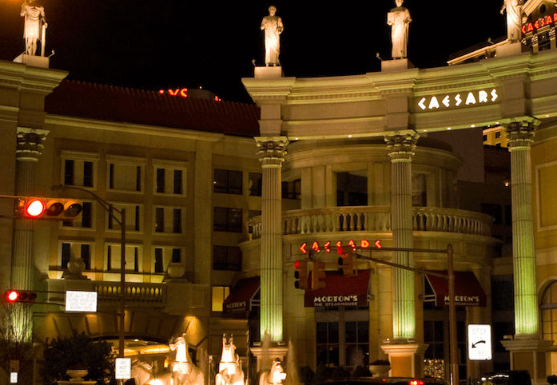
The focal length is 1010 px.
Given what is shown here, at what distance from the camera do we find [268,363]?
142ft

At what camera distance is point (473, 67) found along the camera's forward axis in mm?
42829

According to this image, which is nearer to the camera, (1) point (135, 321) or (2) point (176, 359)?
(2) point (176, 359)

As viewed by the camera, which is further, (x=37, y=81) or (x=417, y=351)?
(x=37, y=81)

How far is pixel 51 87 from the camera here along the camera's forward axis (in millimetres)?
51459

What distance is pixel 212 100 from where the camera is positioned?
62.3 meters

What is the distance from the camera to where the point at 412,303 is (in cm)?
4207

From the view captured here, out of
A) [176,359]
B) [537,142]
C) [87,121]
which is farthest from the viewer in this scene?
[87,121]

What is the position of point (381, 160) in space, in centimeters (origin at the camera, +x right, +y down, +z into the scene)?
(519, -159, 5063)

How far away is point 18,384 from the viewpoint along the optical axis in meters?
48.8

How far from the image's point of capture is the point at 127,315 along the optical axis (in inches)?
2117

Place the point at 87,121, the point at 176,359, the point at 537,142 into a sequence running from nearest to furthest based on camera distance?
the point at 176,359, the point at 537,142, the point at 87,121

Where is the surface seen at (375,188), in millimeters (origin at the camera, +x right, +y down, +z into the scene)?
(4904, -180, 50548)

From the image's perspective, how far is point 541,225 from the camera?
47034 mm

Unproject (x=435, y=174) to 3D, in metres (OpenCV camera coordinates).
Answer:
(8.24, -0.94, 52.54)

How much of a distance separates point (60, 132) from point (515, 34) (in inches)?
1007

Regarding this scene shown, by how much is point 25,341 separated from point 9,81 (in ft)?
42.2

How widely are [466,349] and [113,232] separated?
20400 mm

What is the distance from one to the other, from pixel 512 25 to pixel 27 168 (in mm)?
24307

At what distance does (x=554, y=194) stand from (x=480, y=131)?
2082 cm

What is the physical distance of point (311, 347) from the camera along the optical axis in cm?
4943

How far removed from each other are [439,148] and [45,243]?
2092 cm
